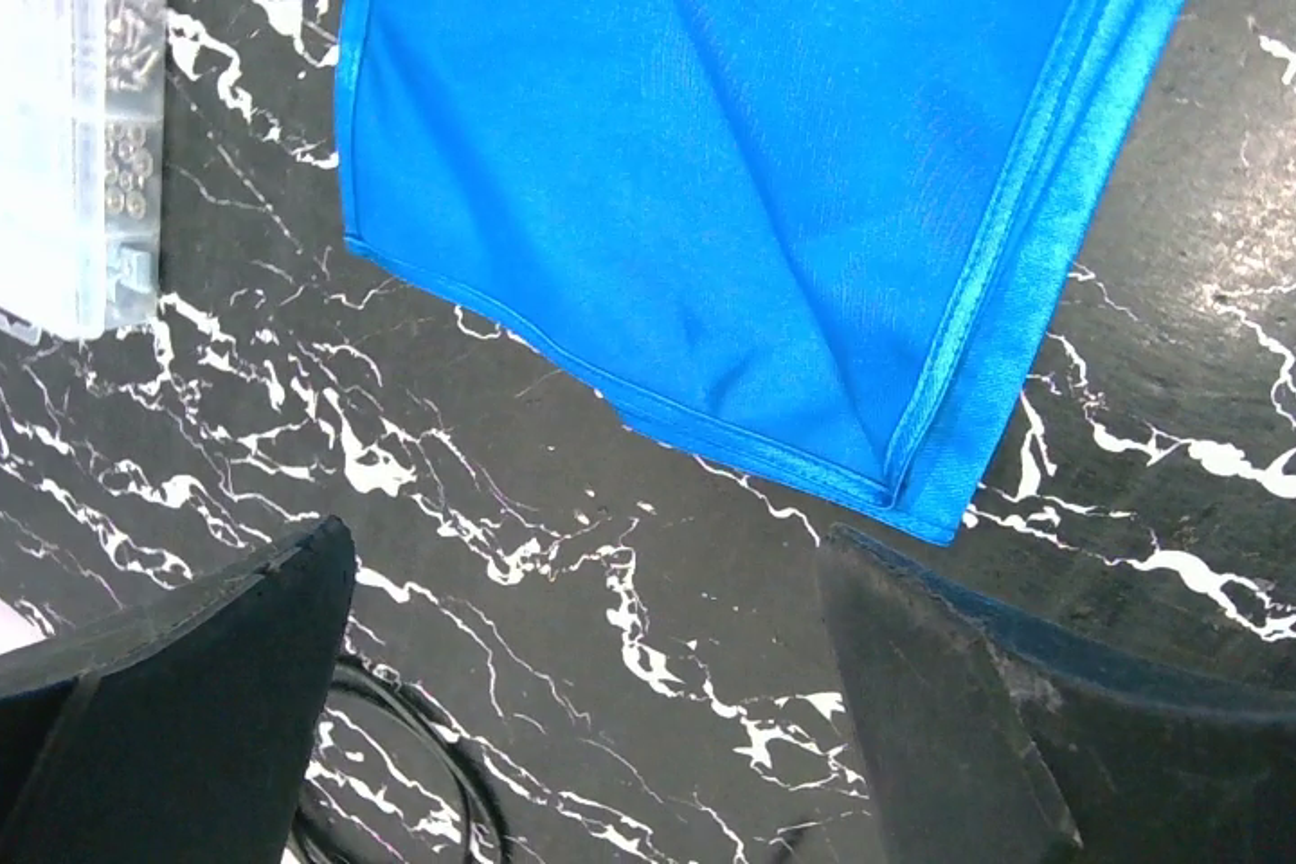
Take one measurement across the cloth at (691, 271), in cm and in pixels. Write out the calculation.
Actual span ≈ 23.4 cm
Edge pixels: (389, 271), (1066, 271)
Span in pixels = 1066 - 389 = 677 px
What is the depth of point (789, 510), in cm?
26.9
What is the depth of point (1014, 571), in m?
0.242
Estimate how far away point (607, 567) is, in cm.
30.8
